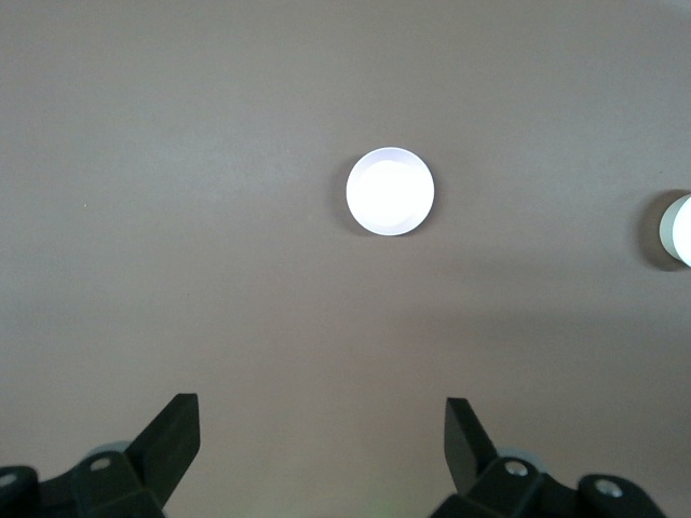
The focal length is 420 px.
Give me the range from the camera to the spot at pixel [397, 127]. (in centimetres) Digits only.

61

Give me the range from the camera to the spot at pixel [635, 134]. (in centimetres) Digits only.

59

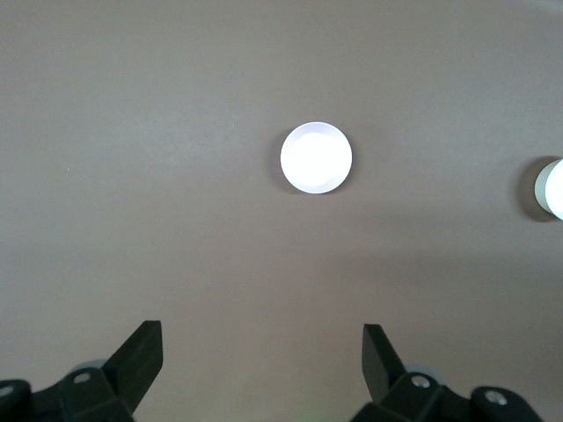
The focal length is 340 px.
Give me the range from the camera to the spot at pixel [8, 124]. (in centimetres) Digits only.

64

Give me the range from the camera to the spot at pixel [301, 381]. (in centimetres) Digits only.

67

